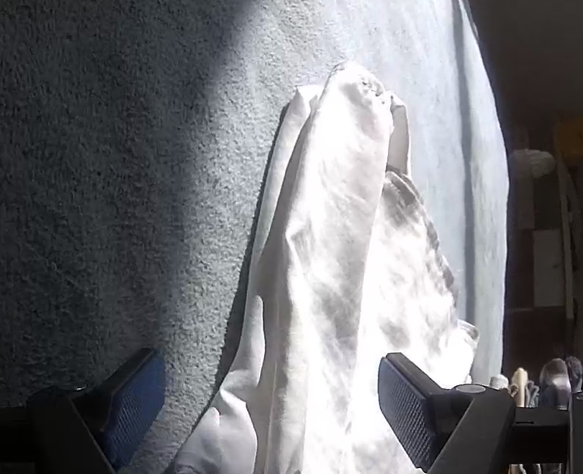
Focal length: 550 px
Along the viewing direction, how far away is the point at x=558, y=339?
1546 mm
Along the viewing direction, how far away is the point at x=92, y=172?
132 mm
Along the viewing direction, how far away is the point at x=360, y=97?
230 mm
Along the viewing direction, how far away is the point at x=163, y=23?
158 mm
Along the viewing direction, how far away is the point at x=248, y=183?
200 mm
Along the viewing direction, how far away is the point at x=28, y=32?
112 mm
